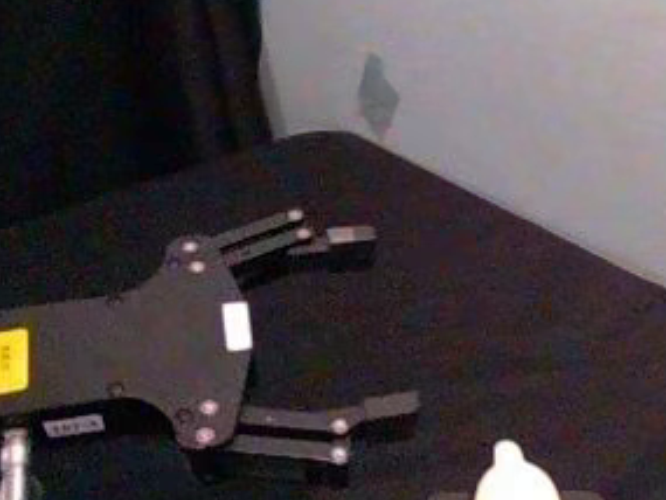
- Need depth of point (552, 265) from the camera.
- 22.7 inches
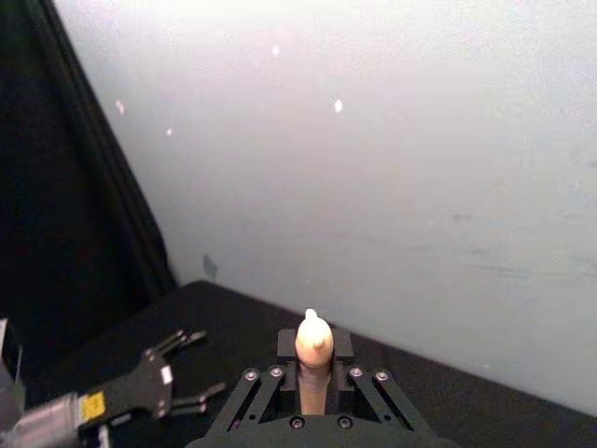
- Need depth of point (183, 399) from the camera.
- 15.4 inches
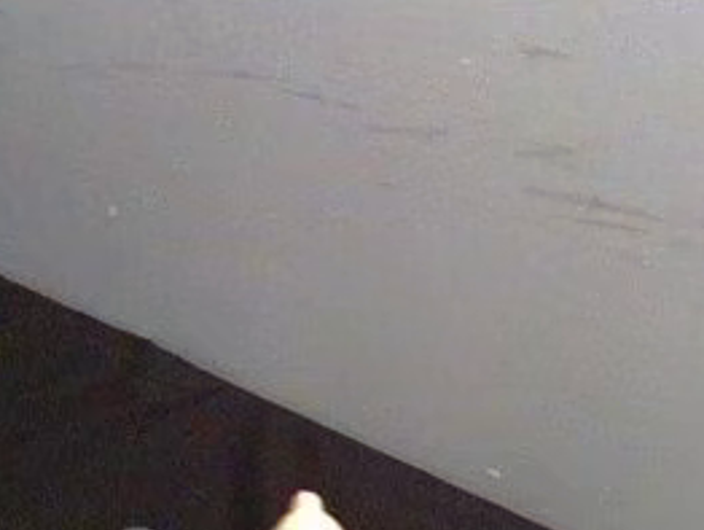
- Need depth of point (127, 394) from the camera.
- 23.3 inches
